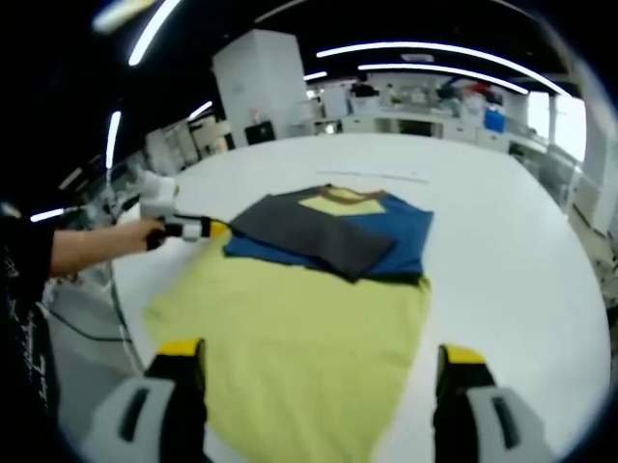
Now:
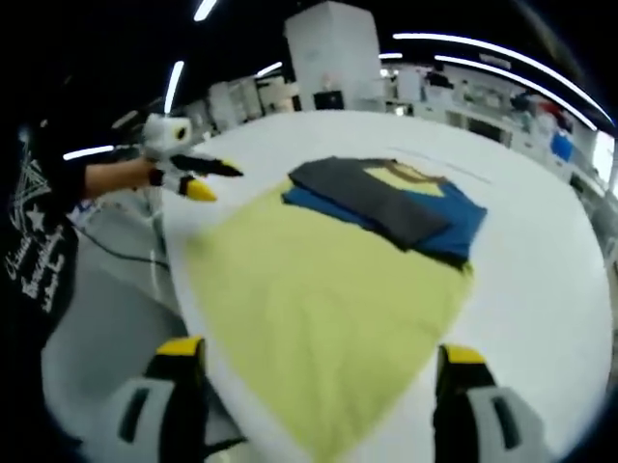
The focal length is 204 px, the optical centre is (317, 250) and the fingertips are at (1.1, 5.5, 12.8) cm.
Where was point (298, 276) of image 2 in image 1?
[254, 333]
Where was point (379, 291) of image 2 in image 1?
[337, 332]
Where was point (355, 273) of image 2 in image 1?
[309, 319]
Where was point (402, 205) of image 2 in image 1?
[342, 234]
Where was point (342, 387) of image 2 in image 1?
[323, 433]
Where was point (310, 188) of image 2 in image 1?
[249, 236]
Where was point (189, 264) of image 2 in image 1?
[151, 336]
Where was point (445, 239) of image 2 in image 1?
[393, 259]
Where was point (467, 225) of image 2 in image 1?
[415, 235]
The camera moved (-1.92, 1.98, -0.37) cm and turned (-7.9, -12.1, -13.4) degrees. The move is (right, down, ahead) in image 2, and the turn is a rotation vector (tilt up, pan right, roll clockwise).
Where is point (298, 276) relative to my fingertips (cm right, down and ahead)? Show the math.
Same point in image 1: (254, 333)
Lens distortion: too large to triangulate
Depth ≈ 21.8 cm
Right of the camera = (x − centre x) × depth / focal length = (298 − 317) × 21.8 / 204 = -2.0 cm
Down from the camera = (y − centre y) × depth / focal length = (276 − 250) × 21.8 / 204 = 2.8 cm
Offset = (right, down, depth) − fingertips = (-2.0, 2.8, 21.8) − (1.1, 5.5, 12.8) = (-3.1, -2.7, 9.0) cm
Between the fingers? no
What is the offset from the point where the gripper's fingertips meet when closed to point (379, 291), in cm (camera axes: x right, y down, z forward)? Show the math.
Same point in image 1: (337, 332)
Lens distortion: too large to triangulate
Depth ≈ 18.9 cm
Right of the camera ≈ 6.1 cm
Down from the camera ≈ 4.1 cm
Offset = (right, down, depth) − fingertips = (6.1, 4.1, 18.9) − (1.1, 5.5, 12.8) = (5.0, -1.4, 6.1) cm
Between the fingers? no
